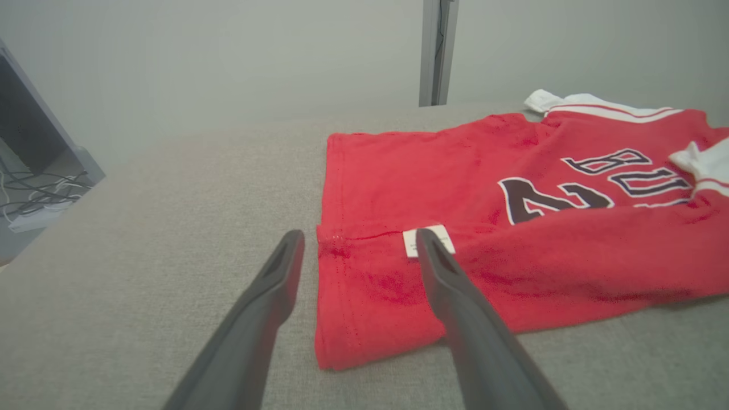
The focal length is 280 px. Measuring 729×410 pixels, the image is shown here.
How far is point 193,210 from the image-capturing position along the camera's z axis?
24.6cm

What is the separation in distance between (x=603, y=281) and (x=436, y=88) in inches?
23.91

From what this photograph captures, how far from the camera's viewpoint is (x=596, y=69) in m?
0.607

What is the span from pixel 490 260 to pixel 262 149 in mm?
280

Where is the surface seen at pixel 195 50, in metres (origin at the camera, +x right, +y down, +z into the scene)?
(-0.357, -0.355, 0.576)

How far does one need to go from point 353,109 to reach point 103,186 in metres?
0.498

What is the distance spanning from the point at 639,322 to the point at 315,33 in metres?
0.653

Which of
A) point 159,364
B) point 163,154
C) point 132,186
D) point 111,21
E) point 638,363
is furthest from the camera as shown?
point 111,21

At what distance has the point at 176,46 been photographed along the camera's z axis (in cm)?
56.9

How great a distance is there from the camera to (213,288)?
18.1 centimetres

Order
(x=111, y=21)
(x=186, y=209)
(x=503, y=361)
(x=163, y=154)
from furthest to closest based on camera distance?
(x=111, y=21), (x=163, y=154), (x=186, y=209), (x=503, y=361)

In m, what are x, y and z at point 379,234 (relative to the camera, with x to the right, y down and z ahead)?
(0.010, 0.011, 0.181)

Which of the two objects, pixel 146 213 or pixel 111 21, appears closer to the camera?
pixel 146 213

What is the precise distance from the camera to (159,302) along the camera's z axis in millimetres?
177

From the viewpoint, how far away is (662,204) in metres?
0.190

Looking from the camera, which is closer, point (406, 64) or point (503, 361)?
point (503, 361)

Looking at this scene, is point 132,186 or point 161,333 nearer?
point 161,333

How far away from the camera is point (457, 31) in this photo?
573 millimetres

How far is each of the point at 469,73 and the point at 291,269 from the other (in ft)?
2.254

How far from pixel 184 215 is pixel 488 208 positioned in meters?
0.250

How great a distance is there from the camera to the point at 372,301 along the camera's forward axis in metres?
0.149

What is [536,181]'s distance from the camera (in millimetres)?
218

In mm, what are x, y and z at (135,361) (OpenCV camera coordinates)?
(-129, 81, 151)
